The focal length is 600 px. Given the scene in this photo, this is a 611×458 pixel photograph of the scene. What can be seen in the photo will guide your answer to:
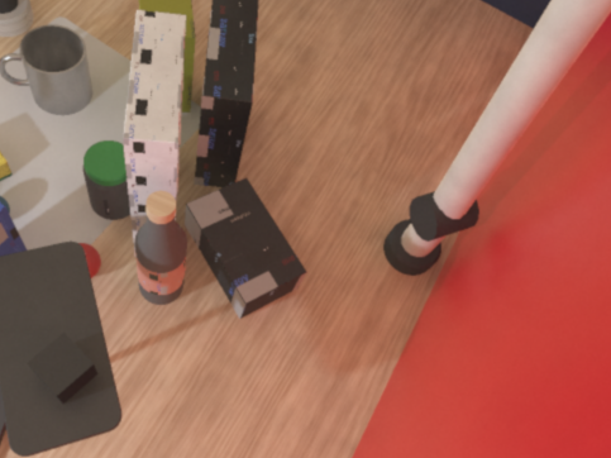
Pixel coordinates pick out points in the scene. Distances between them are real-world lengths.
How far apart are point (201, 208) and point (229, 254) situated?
76mm

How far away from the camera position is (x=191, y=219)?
2.655 ft

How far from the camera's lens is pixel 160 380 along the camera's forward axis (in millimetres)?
754

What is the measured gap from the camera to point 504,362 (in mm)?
476

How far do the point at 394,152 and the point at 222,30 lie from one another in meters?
0.363

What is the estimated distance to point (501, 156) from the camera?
2.203ft

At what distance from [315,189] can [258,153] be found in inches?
4.10

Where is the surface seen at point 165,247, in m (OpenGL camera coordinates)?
(-0.155, -0.020, -0.658)

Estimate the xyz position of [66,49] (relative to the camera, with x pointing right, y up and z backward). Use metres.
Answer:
(-0.356, 0.266, -0.887)

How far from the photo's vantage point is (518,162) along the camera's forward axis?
840 millimetres

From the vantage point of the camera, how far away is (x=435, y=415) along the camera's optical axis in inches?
21.82

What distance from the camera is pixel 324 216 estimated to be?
2.988 feet

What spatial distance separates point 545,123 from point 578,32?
30.0cm

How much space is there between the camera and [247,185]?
0.832 metres
